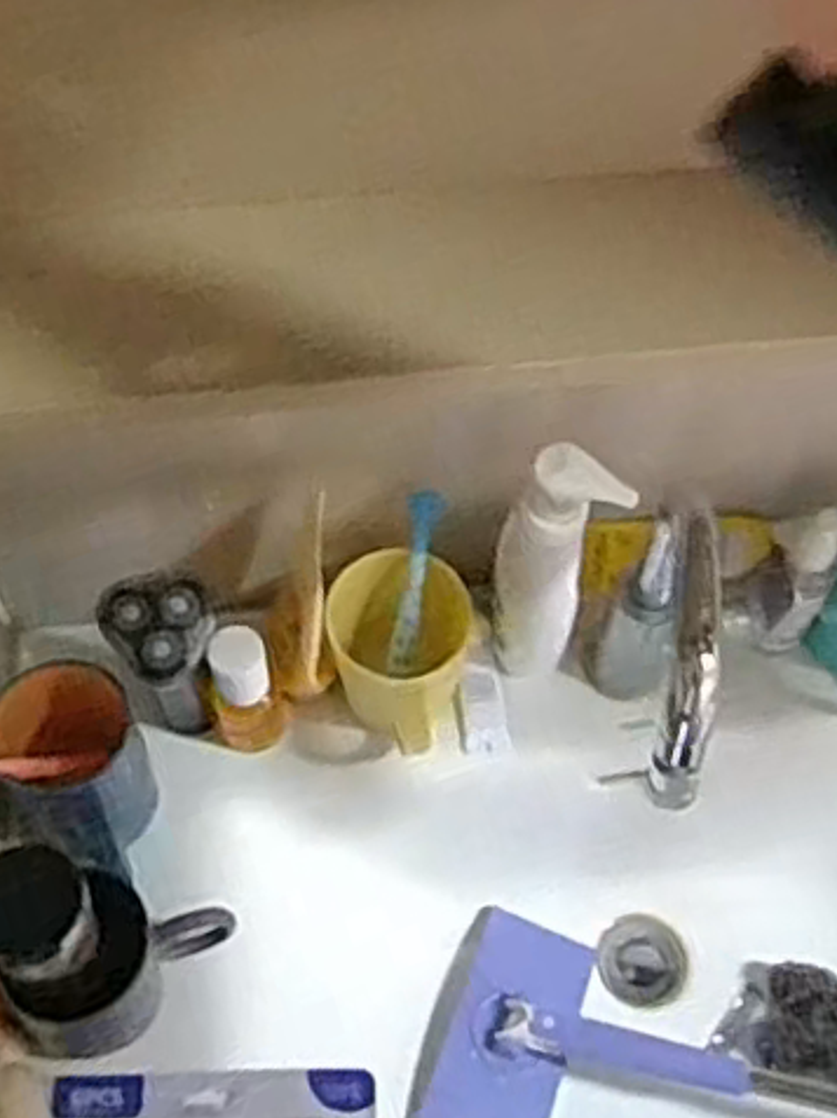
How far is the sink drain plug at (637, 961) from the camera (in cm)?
91.5
